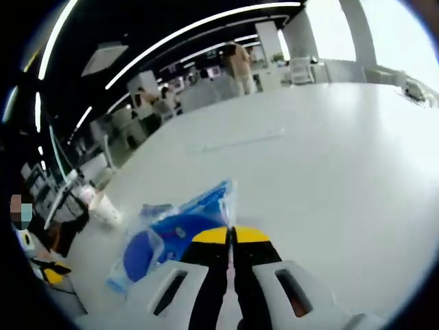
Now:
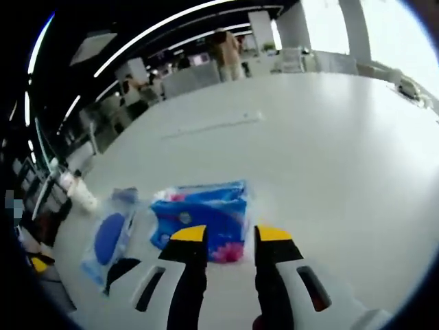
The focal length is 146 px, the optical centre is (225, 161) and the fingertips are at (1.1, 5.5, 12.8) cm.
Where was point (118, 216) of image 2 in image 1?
[152, 233]
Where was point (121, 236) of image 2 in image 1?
[155, 254]
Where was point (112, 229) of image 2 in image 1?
[144, 246]
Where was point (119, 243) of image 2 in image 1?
[154, 261]
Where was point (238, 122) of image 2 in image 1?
[262, 139]
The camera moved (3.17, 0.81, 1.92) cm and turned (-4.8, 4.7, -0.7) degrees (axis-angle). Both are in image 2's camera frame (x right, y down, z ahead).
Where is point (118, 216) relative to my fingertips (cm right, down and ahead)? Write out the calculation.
Same point in image 1: (152, 233)
Lens distortion: too large to triangulate
Depth ≈ 20.1 cm
Right of the camera ≈ -19.7 cm
Down from the camera ≈ 10.1 cm
Offset = (right, down, depth) - fingertips = (-19.7, 10.1, 20.1) - (1.1, 5.5, 12.8) = (-20.8, 4.6, 7.3) cm
Between the fingers? no
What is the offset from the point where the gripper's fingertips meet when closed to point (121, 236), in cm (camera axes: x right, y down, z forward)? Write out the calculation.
Same point in image 1: (155, 254)
Lens distortion: too large to triangulate
Depth ≈ 16.8 cm
Right of the camera ≈ -16.9 cm
Down from the camera ≈ 12.2 cm
Offset = (right, down, depth) - fingertips = (-16.9, 12.2, 16.8) - (1.1, 5.5, 12.8) = (-18.0, 6.7, 4.0) cm
Between the fingers? no
